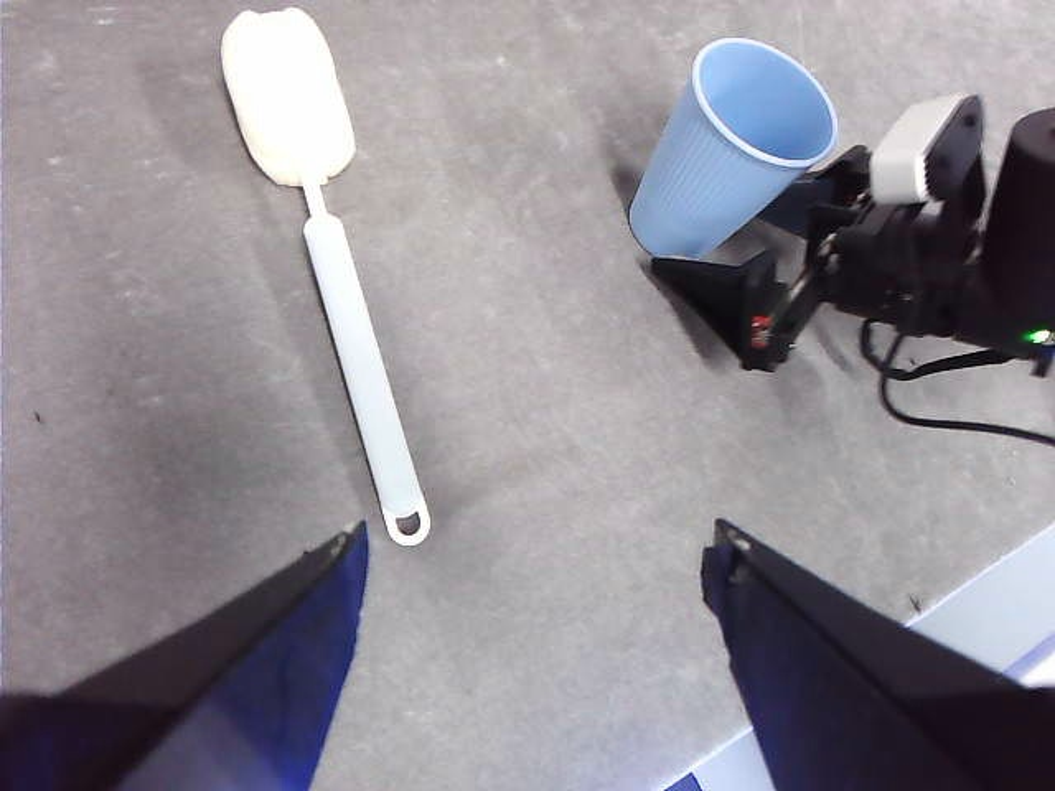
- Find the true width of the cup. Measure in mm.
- Something like 70 mm.
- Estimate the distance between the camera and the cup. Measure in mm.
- The camera is 435 mm from the cup.
